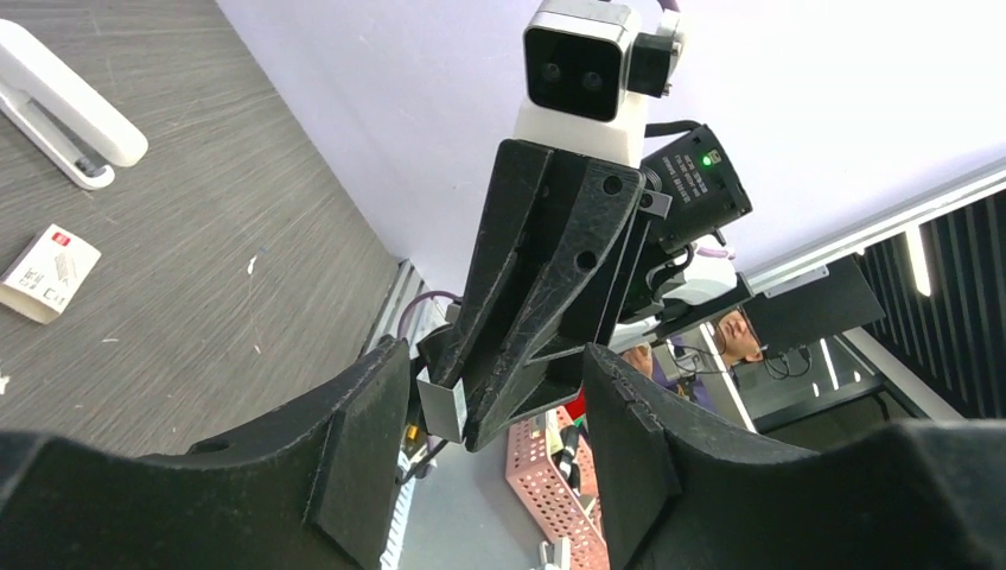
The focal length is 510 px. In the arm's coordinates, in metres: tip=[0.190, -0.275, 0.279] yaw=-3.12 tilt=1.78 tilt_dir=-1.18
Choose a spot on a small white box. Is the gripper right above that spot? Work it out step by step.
Small white box: pixel (43, 278)
Where the gripper would land: (435, 379)
Error right in the picture ≈ -0.099 m
Error up in the picture ≈ 0.134 m
Picture right, in the arm's axes = (cos(yaw), sin(yaw)) = (cos(-3.12), sin(-3.12)) = (-1.000, -0.022)
Picture up, in the arm's axes = (-sin(yaw), cos(yaw)) = (0.022, -1.000)
Move = error right × picture right + error up × picture up = -0.099 × (-1.000, -0.022) + 0.134 × (0.022, -1.000) = (0.102, -0.132) m
Goal = tip + move = (0.190, -0.275) + (0.102, -0.132) = (0.292, -0.407) m
Distance to move = √(0.102² + (-0.132)²) = 0.167 m
Lined up (within 0.02 m)? 0.167 ≥ 0.02, so no
